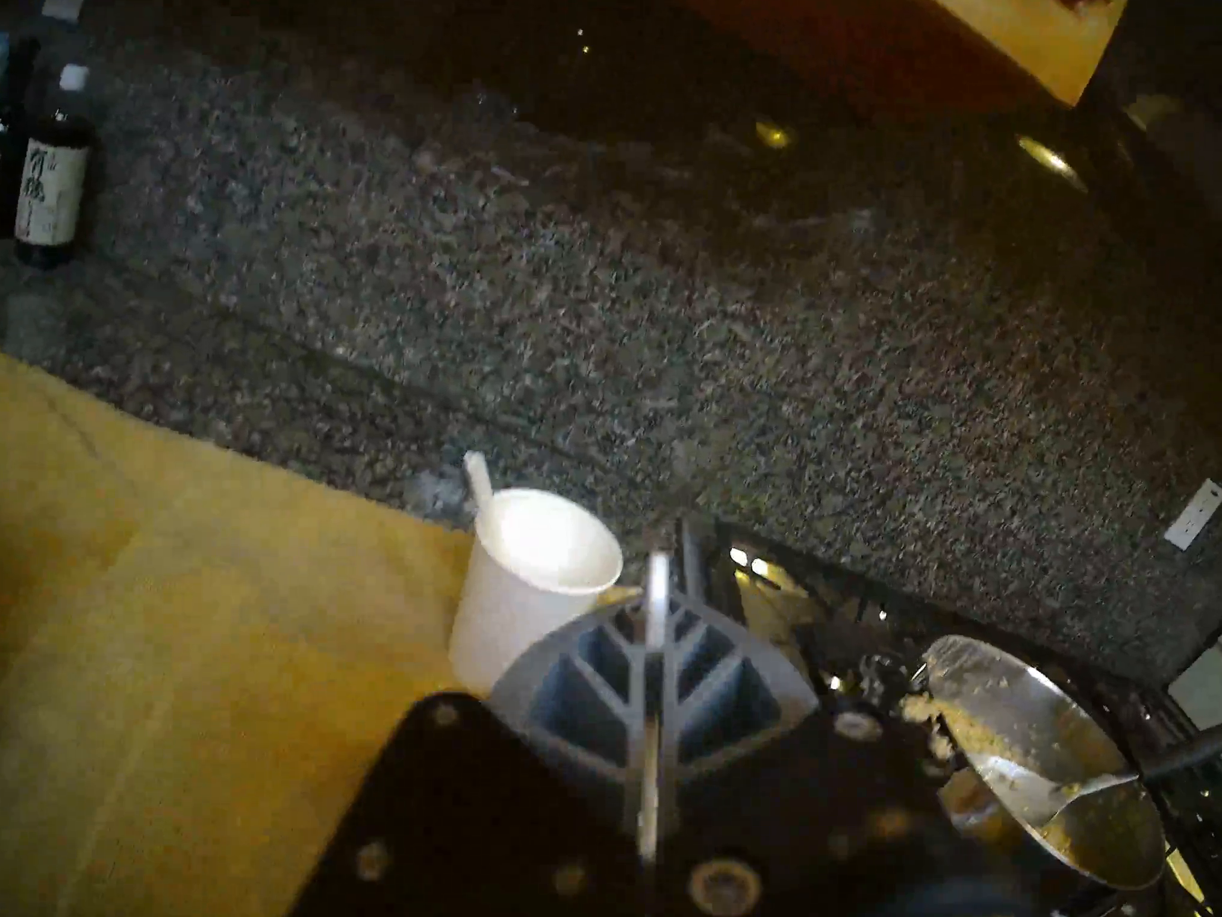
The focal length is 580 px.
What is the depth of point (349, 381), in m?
0.590
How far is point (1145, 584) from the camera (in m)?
0.823
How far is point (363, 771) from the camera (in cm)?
26.9
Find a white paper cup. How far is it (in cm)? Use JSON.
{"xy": [530, 595], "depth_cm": 29.4}
